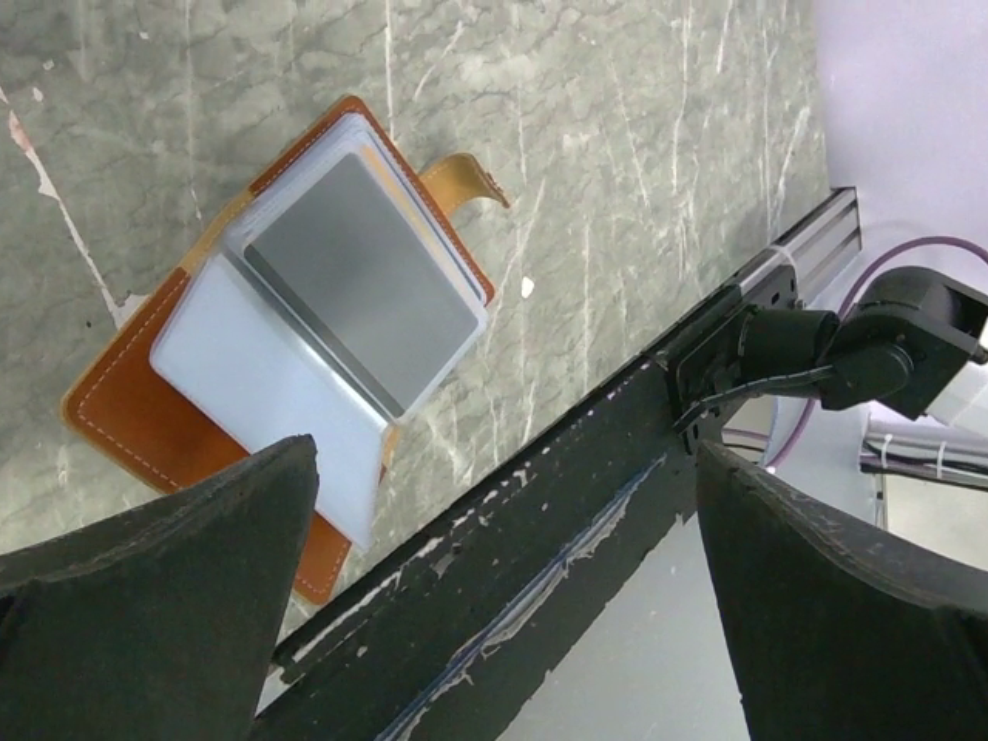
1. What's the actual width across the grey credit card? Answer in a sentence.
The span of the grey credit card from edge to edge is 53 mm.
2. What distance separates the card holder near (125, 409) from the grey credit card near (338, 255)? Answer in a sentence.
In the real scene, the card holder near (125, 409) and the grey credit card near (338, 255) are separated by 87 mm, point to point.
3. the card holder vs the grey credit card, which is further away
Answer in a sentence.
Seen from the camera, of the card holder and the grey credit card the further one is the grey credit card.
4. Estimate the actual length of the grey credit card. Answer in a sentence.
The true length of the grey credit card, not its pixel size, is 82 mm.
